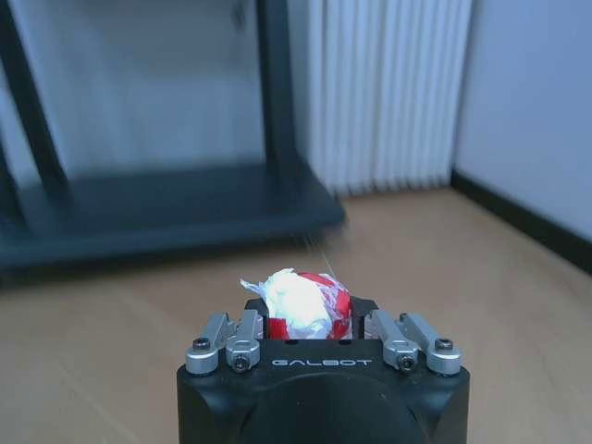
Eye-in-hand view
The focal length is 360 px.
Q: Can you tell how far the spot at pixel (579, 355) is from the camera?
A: 45.8 cm
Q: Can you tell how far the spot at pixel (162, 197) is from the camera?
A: 74.1 cm
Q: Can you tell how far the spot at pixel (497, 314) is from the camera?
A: 53.4 cm
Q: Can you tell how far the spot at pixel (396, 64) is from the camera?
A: 82.9 cm
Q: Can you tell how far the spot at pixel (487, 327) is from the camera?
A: 50.8 cm
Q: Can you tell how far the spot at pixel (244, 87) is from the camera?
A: 94.5 cm
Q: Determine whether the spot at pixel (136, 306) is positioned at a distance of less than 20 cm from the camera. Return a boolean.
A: False
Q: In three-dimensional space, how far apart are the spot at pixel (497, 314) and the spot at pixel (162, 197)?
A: 63.6 cm
